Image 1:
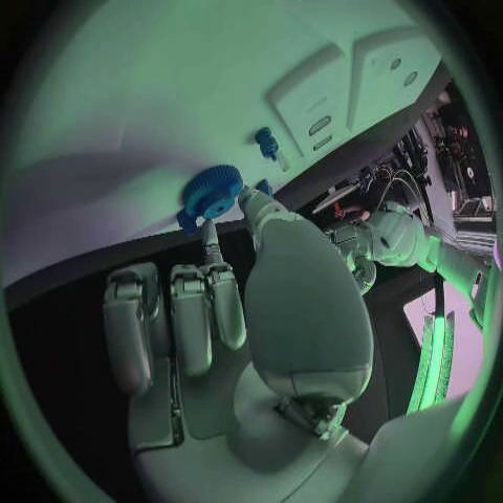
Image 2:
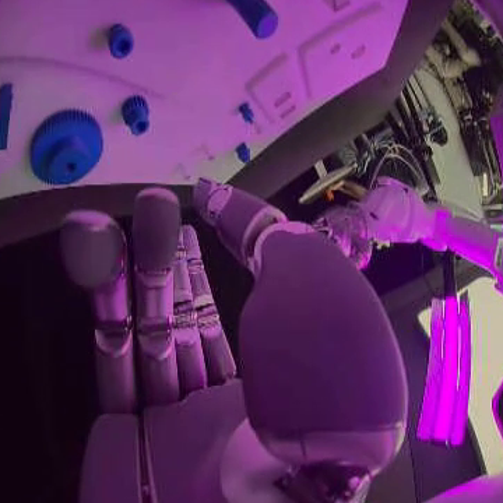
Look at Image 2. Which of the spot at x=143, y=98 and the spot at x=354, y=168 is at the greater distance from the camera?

Checking the spot at x=143, y=98 against the spot at x=354, y=168, the farther from the camera turns out to be the spot at x=354, y=168.

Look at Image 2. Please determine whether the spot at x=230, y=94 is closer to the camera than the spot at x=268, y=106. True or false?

True

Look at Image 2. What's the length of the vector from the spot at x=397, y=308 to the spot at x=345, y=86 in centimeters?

The vector from the spot at x=397, y=308 to the spot at x=345, y=86 has a length of 265.4 cm.

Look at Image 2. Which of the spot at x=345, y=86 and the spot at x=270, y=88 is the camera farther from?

As for the spot at x=345, y=86 and the spot at x=270, y=88, the farther away is the spot at x=345, y=86.

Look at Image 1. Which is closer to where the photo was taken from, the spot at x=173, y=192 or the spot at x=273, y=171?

Of the spot at x=173, y=192 and the spot at x=273, y=171, the one in front from the camera's view is the spot at x=173, y=192.

